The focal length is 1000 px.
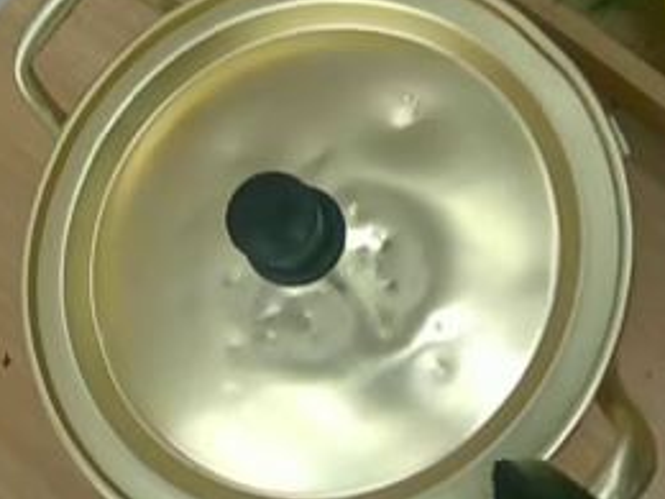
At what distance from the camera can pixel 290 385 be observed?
0.853ft

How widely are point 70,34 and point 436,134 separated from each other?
191mm

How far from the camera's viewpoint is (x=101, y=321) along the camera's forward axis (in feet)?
0.936

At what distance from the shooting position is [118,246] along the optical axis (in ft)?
0.944

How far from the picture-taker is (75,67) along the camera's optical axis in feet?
1.281

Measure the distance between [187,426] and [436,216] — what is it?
3.43 inches

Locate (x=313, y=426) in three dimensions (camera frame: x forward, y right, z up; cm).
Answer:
(25.7, -0.5, -4.6)

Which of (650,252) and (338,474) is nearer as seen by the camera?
(338,474)

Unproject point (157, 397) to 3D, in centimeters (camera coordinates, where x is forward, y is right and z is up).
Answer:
(27.3, -4.8, -4.1)

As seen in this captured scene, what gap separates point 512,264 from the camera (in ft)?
0.833

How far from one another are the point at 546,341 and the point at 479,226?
0.112 feet

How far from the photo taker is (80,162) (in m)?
0.292

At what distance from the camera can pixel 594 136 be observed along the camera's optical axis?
0.831 feet

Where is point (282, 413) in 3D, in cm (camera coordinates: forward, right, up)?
(25.9, -1.3, -4.3)

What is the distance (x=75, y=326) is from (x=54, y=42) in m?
0.158

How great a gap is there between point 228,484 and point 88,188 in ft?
0.318

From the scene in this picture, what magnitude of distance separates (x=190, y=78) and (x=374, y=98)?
5.8 cm

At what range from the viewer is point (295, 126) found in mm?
278

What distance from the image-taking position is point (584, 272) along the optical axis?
246mm
